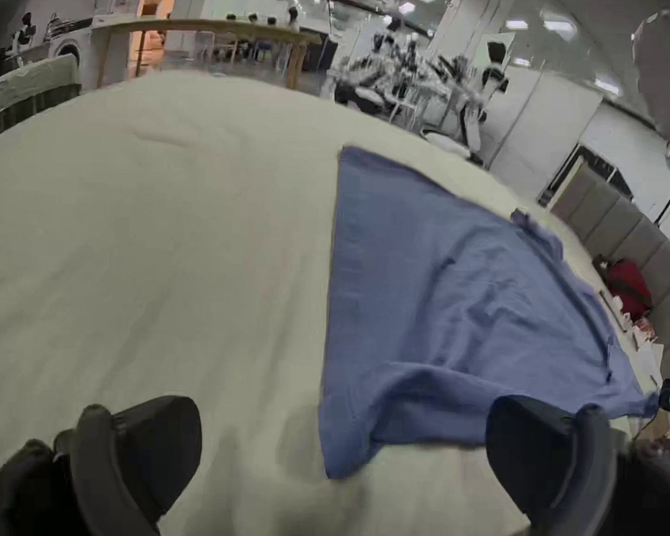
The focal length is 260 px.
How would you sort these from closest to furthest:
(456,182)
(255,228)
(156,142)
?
(255,228), (156,142), (456,182)

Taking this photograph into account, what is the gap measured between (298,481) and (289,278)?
0.452 feet

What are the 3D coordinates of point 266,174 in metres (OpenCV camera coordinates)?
(-0.082, -0.113, 0.298)

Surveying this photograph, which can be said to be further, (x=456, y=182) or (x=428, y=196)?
(x=456, y=182)

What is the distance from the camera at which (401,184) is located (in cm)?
40.0

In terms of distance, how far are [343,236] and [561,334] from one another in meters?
0.318

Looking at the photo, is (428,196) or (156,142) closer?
(156,142)

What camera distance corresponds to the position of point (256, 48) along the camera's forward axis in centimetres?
452.8

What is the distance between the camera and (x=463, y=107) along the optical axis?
82.59 inches

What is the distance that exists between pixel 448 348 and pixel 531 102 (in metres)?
3.802

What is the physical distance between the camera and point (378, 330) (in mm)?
186

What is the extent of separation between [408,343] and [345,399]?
2.77 inches

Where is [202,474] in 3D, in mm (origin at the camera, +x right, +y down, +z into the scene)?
(-66, 100, 91)

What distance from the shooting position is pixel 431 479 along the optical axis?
0.119 metres

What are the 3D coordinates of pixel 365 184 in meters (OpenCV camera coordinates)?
(0.042, -0.116, 0.355)

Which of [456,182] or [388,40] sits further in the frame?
[388,40]

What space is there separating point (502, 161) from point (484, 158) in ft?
1.177

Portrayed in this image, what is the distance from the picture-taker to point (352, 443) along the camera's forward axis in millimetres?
120

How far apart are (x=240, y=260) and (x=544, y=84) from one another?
12.792ft

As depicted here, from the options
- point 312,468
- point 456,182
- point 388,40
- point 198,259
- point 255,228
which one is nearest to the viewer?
point 312,468

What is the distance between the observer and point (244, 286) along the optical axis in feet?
0.585

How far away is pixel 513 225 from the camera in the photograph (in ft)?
1.624

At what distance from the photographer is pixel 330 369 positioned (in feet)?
0.507
